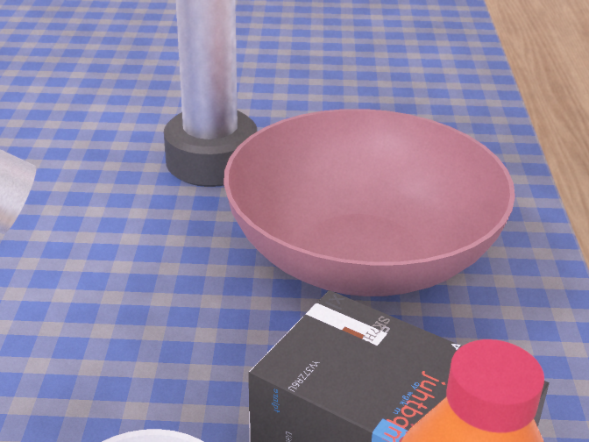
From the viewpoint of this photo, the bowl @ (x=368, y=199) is 0.653 metres away.
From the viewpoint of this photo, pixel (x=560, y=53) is 2.697 metres away.
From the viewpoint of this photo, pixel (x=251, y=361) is 0.523 metres away.
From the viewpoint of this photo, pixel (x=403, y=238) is 0.620 metres away.
